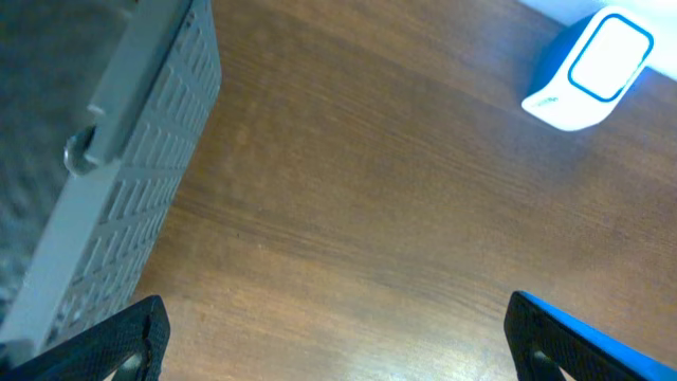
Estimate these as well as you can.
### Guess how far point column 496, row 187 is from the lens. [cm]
46.7 cm

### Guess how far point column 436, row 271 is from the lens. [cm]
45.5 cm

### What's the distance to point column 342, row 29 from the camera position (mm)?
434 mm

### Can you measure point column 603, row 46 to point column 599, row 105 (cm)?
6.8 cm

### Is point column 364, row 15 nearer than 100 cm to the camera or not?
yes

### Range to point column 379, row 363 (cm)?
44.4 cm

